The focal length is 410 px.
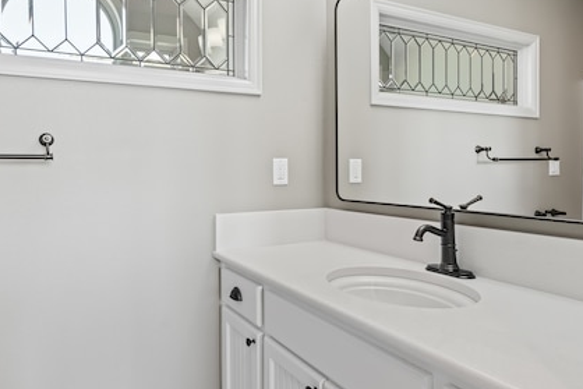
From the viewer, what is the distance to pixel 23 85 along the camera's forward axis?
138 centimetres

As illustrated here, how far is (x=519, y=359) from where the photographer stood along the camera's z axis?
2.61 ft

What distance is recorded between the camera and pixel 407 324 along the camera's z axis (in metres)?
0.95

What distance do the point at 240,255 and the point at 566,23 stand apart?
4.34 ft

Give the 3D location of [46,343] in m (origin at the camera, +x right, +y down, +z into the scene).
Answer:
(-0.91, 0.55, 1.50)

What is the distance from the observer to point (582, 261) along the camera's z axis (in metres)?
1.13

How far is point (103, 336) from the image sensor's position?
160 cm

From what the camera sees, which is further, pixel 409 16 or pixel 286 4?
pixel 286 4

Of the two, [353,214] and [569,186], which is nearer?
[569,186]

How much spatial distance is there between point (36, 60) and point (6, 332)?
3.20ft

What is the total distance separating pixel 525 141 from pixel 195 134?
119 centimetres

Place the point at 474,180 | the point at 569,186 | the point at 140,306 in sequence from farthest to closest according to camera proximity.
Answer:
the point at 140,306, the point at 474,180, the point at 569,186

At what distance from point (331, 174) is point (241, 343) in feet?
2.89

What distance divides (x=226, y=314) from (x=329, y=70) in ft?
4.10

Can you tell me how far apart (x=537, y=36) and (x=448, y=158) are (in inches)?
18.1

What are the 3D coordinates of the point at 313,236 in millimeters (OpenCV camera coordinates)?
(98, 196, 2024)

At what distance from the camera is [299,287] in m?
1.23

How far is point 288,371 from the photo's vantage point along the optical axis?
132cm

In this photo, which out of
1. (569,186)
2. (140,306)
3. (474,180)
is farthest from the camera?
(140,306)

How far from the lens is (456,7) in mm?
1435

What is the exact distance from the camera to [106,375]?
1.61 meters

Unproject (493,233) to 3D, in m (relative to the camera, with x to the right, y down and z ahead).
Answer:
(0.62, 0.12, 1.33)

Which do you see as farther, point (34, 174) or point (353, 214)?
point (353, 214)
